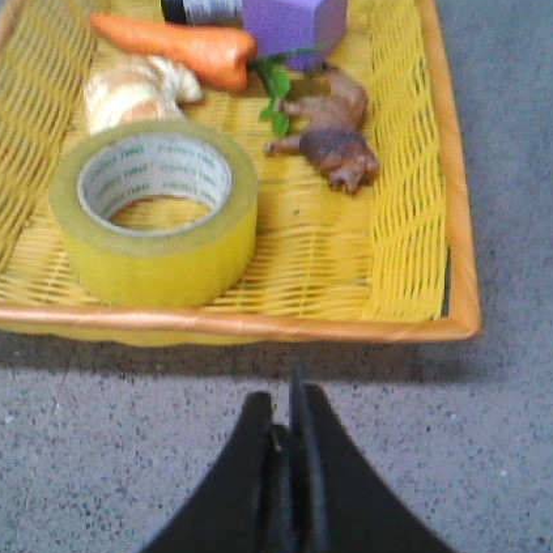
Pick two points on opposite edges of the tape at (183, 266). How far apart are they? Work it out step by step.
Physical size ≈ 10.3 cm
Edge pixels: (54, 213), (255, 213)
Size in the image = 255 − 54 = 201 px
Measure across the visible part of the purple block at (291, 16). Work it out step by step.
Physical size ≈ 8.0 cm
Edge pixels: (243, 16), (345, 16)
Size in the image = 345 − 243 = 102 px
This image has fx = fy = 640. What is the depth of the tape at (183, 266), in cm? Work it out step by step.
Distance from the camera = focal length × physical size ÷ size in the image = 640 × 10.3 ÷ 201 = 32.8 cm
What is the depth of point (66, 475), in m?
0.304
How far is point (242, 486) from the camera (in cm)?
8.1
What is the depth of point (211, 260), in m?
0.333
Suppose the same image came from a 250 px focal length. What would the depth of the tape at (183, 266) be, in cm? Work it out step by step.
Distance from the camera = focal length × physical size ÷ size in the image = 250 × 10.3 ÷ 201 = 12.8 cm
